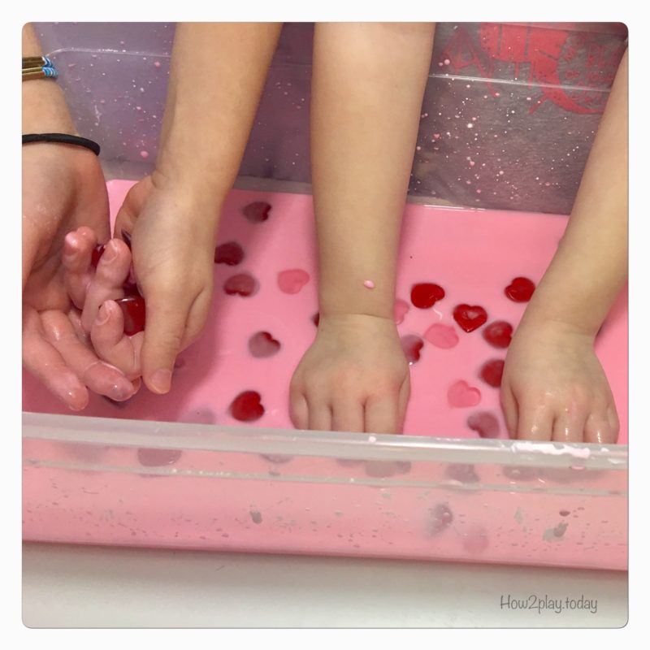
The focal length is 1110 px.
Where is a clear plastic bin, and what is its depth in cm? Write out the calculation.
Position in the image: (323, 466)
Edges: (80, 28), (461, 560)
Apparent span = √((461 − 80)² + (560 − 28)²) = 654 px
Physical span ≈ 36.7 cm
Depth = focal length × physical span / apparent span = 1110 × 36.7 / 654 = 62.3 cm
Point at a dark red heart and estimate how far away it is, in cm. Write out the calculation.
Position in the image: (133, 314)
Edges: (131, 296), (135, 333)
Apparent span = √((135 − 131)² + (333 − 296)²) = 37 px
Physical span ≈ 2.3 cm
Depth = focal length × physical span / apparent span = 1110 × 2.3 / 37 = 69.0 cm
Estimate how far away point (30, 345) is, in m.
0.65
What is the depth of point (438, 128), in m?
0.78
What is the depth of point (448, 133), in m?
0.78
